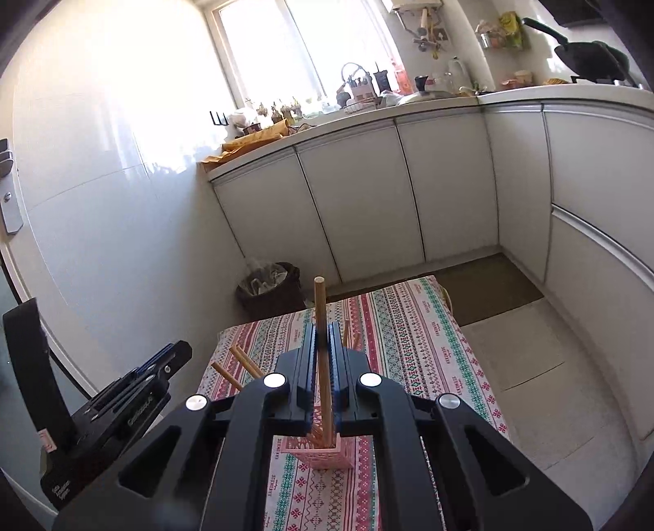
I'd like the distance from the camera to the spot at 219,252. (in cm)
96.9 cm.
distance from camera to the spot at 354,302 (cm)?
63.7 cm.
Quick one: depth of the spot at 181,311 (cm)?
68.0 cm.
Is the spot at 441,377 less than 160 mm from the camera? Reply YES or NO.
NO.
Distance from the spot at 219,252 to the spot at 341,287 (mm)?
578 mm.
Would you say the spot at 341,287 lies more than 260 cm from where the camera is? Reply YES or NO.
NO.
